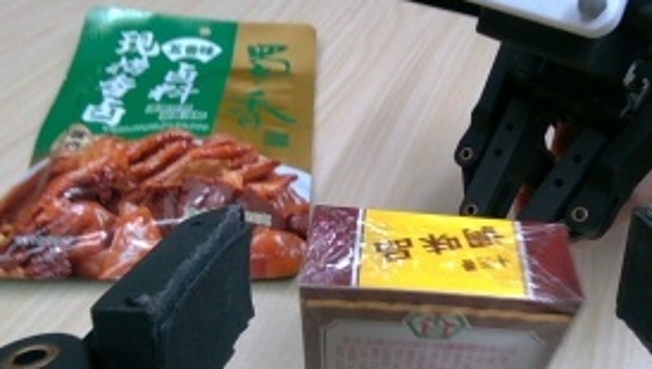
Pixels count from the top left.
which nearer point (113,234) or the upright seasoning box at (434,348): The upright seasoning box at (434,348).
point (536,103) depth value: 18.1 cm.
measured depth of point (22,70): 37.9 cm.
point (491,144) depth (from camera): 18.5 cm.
